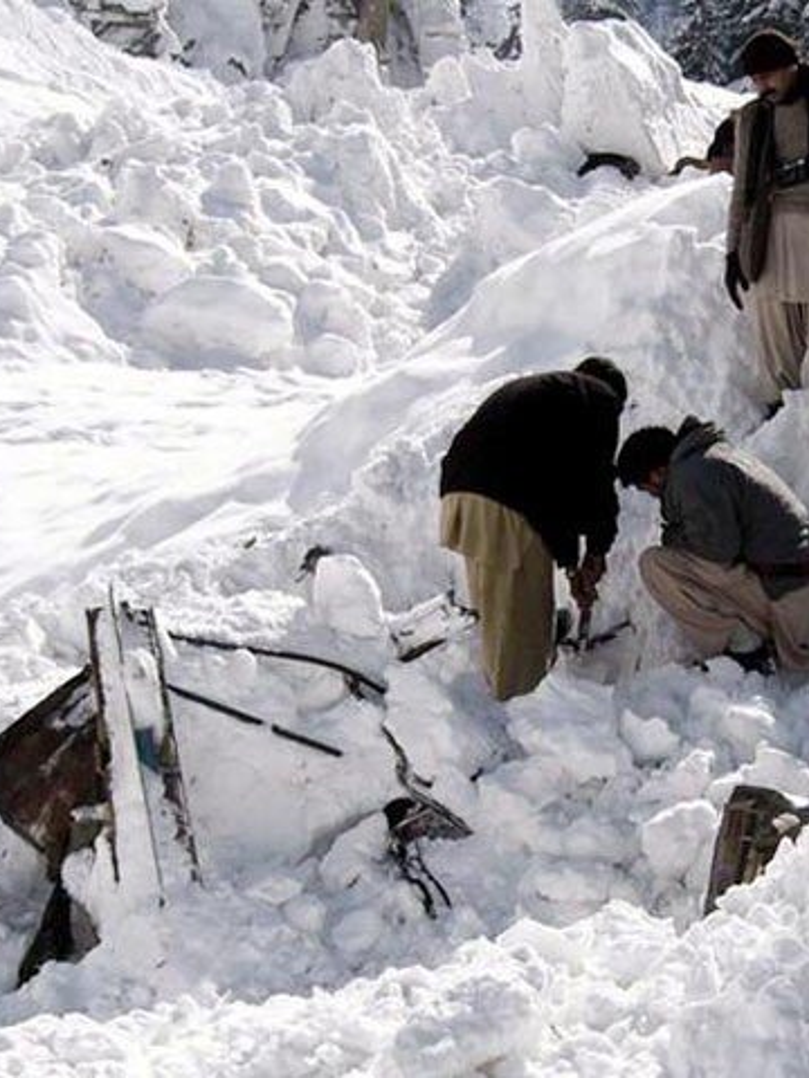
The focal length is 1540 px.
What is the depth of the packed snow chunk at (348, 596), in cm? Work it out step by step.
Edge pixels: (348, 554), (348, 636)
Actual span: about 27.8 cm
Span in the image = 636 - 554 = 82 px
Depth = focal length * actual span / span in the image = 1540 * 27.8 / 82 = 522.1 cm
